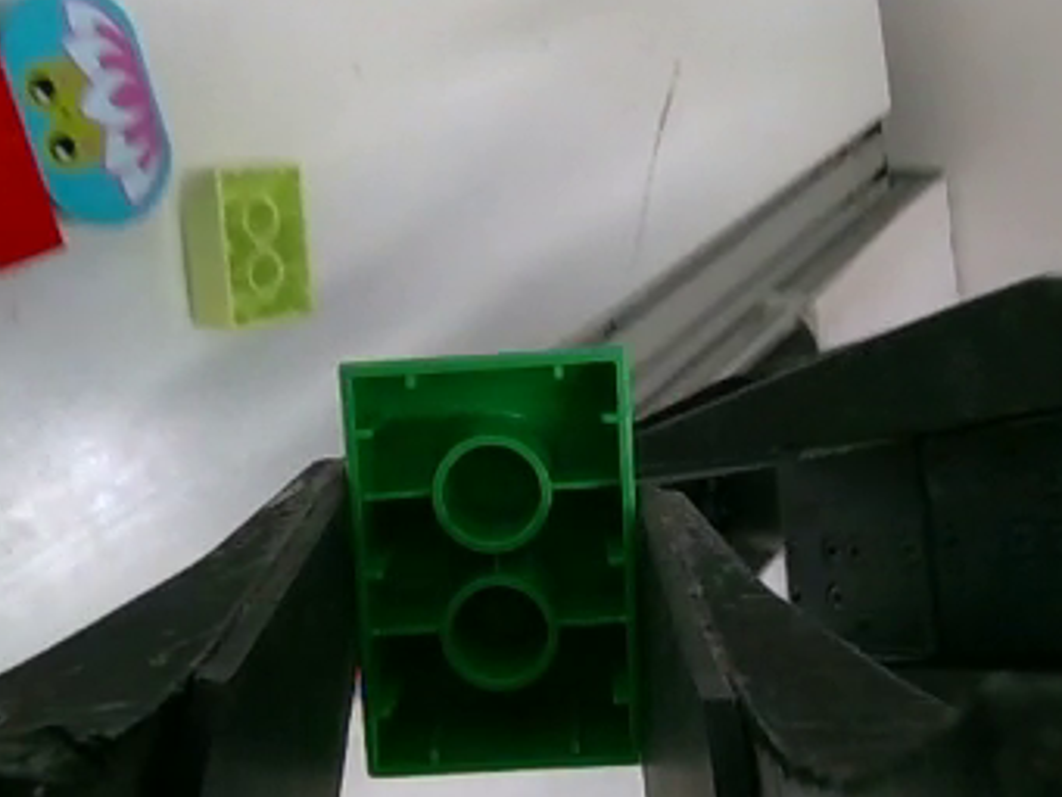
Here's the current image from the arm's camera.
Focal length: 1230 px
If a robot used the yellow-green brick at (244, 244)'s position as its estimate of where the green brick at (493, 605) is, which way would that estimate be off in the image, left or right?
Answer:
left
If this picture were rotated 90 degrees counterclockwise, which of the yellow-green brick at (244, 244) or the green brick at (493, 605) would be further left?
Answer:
the yellow-green brick
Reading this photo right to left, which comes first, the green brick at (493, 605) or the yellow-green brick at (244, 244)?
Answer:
the green brick
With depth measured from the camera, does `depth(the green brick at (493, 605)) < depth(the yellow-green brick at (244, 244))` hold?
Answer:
yes
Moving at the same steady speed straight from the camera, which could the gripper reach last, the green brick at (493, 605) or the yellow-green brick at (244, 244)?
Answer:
the yellow-green brick
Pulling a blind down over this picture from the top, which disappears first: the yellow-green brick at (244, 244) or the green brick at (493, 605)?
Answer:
the yellow-green brick
